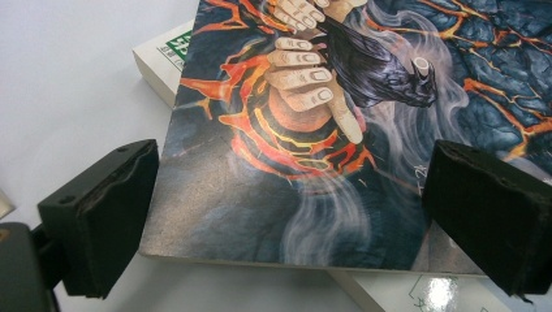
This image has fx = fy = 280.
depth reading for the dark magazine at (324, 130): 104 mm.
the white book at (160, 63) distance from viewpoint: 116 mm.
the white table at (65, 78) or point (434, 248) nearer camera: Point (434, 248).
